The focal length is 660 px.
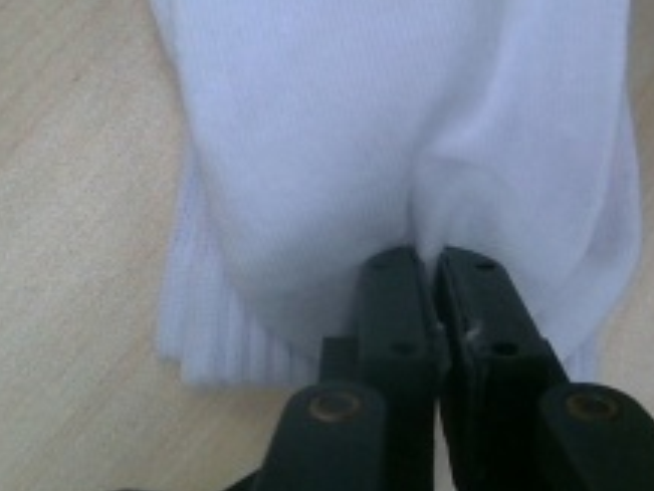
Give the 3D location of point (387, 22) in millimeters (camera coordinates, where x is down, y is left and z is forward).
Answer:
(-36, -10, 105)

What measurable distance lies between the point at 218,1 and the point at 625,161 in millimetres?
80

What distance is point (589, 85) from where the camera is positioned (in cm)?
11.9

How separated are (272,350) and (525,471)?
4.8cm

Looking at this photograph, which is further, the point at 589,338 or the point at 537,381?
the point at 589,338

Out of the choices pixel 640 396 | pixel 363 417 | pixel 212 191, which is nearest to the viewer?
pixel 363 417

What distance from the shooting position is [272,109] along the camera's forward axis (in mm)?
104

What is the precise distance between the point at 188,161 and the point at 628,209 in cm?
8.3

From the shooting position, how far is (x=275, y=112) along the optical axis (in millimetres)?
104

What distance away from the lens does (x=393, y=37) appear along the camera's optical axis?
10.5 centimetres

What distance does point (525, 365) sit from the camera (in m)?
0.071

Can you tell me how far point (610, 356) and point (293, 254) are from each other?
0.241 ft

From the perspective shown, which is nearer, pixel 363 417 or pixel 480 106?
pixel 363 417

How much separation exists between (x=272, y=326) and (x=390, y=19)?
53mm

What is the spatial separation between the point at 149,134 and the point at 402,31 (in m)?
0.048

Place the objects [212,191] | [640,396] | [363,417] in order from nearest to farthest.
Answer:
[363,417] → [212,191] → [640,396]

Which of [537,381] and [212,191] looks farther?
[212,191]

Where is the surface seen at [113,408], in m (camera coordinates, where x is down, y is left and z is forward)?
(0.029, 0.037, 0.117)

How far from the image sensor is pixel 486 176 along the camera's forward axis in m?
0.111

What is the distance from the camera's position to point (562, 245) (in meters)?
0.115

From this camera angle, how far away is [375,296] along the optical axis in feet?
0.282

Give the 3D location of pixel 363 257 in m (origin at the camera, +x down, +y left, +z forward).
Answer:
(0.002, -0.006, 0.105)

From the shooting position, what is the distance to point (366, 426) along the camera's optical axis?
2.38 inches
